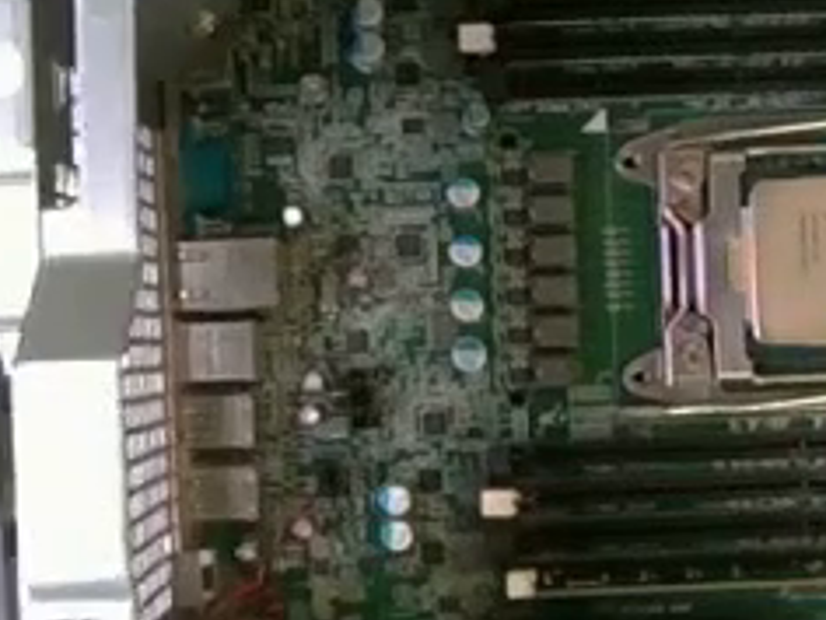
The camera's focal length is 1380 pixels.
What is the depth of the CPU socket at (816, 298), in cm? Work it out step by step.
True size: about 7.4 cm
Endpoints: (810, 119), (820, 406)
Size in pixels = sqrt((820 - 810)^2 + (406 - 119)^2) = 287 px
Depth = focal length * true size / size in pixels = 1380 * 7.4 / 287 = 35.6 cm
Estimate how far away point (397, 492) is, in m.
0.351
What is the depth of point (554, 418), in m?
0.358
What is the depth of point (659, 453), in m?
0.355
